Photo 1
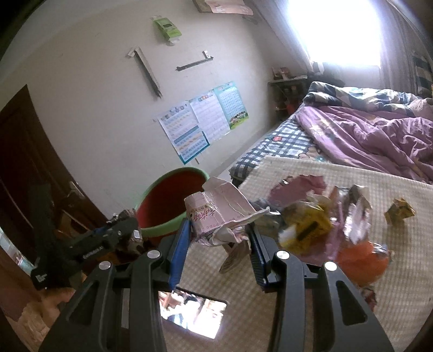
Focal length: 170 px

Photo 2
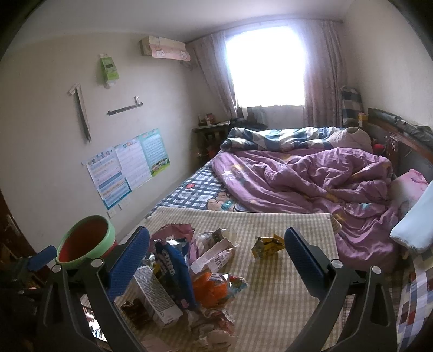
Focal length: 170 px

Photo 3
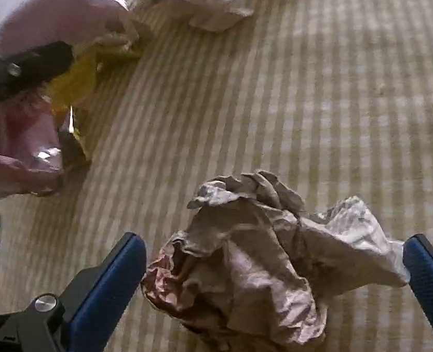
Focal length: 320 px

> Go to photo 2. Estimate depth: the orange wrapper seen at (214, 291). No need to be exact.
0.20 m
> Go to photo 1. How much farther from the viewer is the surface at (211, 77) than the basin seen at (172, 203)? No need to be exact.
1.14 m
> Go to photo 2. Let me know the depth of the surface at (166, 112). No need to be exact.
2.21 m
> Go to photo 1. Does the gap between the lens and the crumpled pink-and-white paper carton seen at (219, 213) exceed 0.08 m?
Yep
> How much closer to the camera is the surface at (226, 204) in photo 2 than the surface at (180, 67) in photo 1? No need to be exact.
0.32 m
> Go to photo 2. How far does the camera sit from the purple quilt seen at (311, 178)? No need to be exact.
0.94 m
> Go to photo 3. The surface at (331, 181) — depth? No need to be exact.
0.14 m
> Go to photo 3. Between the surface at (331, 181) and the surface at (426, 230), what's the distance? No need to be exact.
0.05 m
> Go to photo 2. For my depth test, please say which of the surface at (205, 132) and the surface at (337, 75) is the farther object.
The surface at (205, 132)
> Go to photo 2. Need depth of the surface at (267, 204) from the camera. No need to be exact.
0.92 m
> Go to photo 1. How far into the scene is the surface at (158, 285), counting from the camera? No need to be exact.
0.06 m
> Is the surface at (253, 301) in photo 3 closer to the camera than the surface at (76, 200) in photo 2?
Yep
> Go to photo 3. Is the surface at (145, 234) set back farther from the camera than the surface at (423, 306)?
Yep
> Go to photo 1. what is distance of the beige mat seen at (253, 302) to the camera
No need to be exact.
0.20 m
